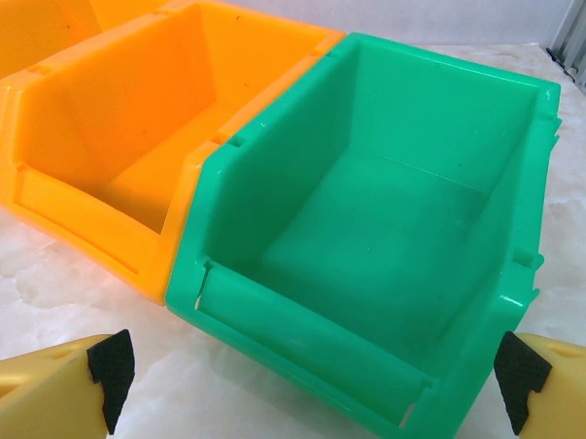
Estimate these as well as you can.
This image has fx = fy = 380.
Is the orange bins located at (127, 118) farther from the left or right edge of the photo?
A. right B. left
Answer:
A.
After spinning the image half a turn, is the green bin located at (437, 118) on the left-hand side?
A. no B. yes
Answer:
B.
